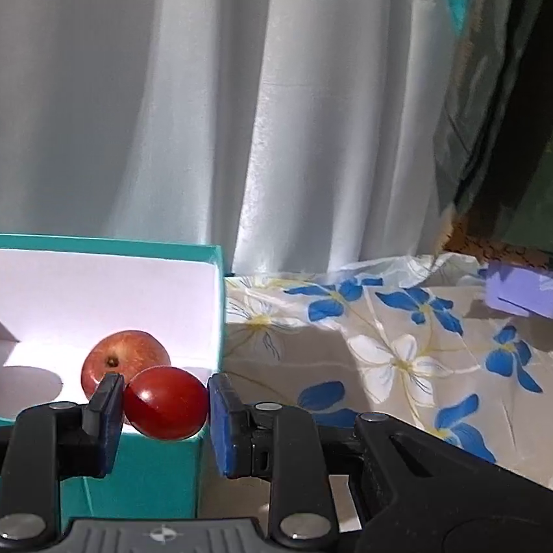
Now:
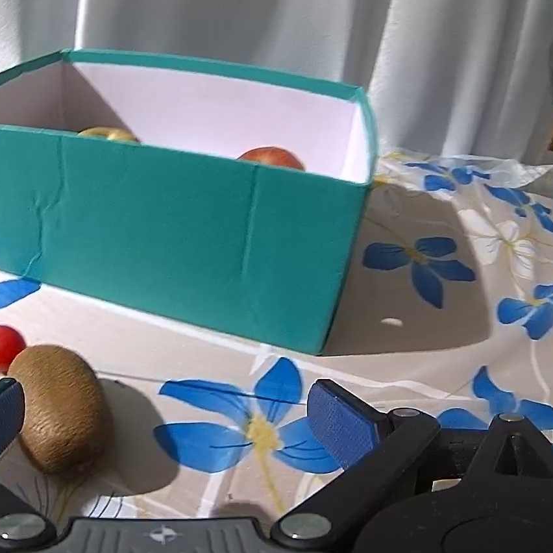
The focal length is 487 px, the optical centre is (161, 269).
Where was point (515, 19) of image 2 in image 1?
[393, 111]
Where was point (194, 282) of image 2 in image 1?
hidden
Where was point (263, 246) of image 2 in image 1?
[103, 493]
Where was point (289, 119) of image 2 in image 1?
[146, 288]
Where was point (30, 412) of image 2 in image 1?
out of view
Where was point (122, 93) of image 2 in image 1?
out of view
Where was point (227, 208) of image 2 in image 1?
hidden
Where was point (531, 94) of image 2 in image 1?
[419, 184]
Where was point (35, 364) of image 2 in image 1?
out of view
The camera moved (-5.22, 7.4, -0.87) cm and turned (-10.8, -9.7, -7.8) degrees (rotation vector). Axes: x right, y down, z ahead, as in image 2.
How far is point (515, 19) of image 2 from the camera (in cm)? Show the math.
Same point in image 1: (393, 111)
Lens distortion: too large to triangulate
Depth by eye ≈ 39.2 cm
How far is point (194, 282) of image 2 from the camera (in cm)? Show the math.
Same point in image 1: hidden, so can't triangulate
Depth by eye ≈ 26.9 cm
